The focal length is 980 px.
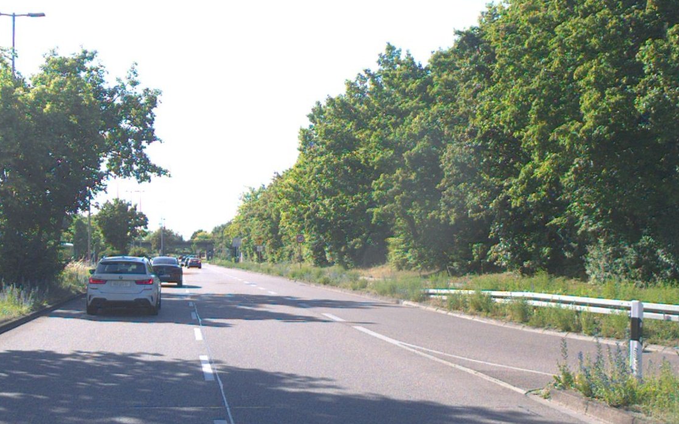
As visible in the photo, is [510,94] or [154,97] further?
[154,97]

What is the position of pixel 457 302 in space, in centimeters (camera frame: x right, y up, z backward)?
(343, -255, -2885)

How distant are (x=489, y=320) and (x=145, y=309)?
8.96 m

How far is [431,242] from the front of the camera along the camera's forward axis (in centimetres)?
4993

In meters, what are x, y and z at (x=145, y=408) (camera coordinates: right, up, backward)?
(-1.93, -1.87, -9.63)

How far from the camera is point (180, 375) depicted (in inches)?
488

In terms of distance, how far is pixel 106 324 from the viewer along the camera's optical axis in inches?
821

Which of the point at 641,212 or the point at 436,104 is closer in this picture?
the point at 641,212

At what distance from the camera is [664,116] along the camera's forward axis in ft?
88.0

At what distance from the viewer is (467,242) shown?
1792 inches

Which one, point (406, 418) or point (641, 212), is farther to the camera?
point (641, 212)

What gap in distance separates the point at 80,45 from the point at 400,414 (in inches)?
1467

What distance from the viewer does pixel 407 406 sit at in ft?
33.1

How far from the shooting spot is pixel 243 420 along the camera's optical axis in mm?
8975

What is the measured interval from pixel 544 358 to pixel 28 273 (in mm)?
19628

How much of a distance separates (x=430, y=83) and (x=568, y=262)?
682 inches

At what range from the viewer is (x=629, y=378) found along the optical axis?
9662 millimetres

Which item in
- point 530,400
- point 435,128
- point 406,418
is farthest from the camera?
point 435,128

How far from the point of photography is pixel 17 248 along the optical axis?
102ft

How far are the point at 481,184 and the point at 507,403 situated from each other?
28.7 metres

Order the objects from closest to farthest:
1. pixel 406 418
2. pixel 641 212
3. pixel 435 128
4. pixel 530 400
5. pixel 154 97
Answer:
pixel 406 418 < pixel 530 400 < pixel 641 212 < pixel 154 97 < pixel 435 128

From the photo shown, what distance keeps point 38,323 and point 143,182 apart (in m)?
25.9

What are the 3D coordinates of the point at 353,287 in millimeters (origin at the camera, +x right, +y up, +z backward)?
(607, -3223, -43916)
